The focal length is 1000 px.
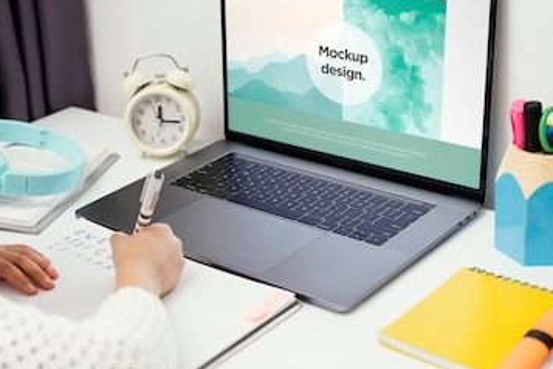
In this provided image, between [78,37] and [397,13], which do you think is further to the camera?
[78,37]

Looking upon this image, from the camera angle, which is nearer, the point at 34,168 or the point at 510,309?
the point at 510,309

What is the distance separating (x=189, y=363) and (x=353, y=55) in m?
0.49

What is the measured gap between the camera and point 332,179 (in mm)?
1238

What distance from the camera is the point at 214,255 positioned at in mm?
1056

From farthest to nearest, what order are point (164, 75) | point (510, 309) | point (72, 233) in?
point (164, 75), point (72, 233), point (510, 309)

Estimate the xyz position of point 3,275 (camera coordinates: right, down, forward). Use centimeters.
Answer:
(-27, 9, 100)

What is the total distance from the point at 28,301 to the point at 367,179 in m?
0.46

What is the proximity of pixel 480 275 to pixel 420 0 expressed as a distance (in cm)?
32

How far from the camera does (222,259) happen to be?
105 centimetres

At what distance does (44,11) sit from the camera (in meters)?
1.51

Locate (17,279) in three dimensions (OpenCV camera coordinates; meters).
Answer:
(-0.26, 0.09, 0.99)

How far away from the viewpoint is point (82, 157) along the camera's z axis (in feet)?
4.16

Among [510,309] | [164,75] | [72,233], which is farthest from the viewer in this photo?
[164,75]

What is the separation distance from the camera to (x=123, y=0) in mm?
1506

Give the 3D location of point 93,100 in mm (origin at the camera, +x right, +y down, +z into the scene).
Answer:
(-297, -137, 1624)

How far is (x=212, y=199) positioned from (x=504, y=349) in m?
0.44

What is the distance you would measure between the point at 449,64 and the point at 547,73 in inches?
4.2

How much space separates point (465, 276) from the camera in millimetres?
1006

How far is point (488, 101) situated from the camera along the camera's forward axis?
1.11 meters

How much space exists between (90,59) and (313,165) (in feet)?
1.63

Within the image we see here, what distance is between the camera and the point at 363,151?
123cm
